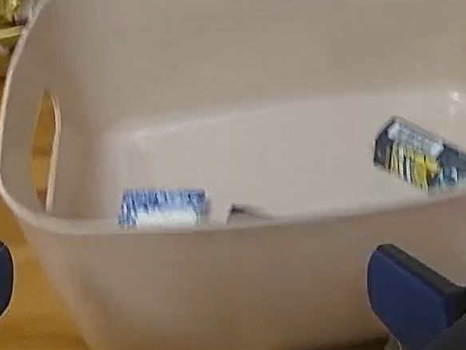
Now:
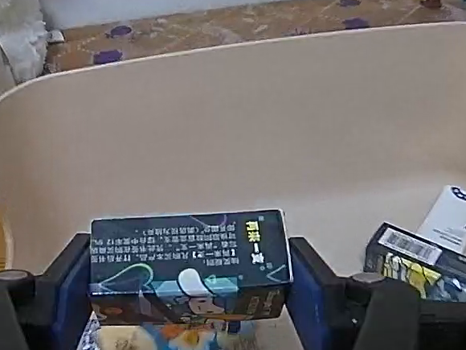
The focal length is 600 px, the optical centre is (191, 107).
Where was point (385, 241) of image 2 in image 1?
[393, 135]
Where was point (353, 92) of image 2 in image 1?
[366, 0]
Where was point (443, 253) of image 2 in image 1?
[444, 150]
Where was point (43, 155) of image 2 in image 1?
[90, 45]
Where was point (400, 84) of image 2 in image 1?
out of view
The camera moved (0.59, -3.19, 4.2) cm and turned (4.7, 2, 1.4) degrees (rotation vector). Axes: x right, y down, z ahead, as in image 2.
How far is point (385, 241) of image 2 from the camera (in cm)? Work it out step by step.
In image 1: (393, 135)
Lens distortion: too large to triangulate
Depth by eye ≈ 30.6 cm
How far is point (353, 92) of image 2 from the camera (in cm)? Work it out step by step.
In image 1: (366, 0)
Lens distortion: too large to triangulate
Depth by eye ≈ 33.3 cm
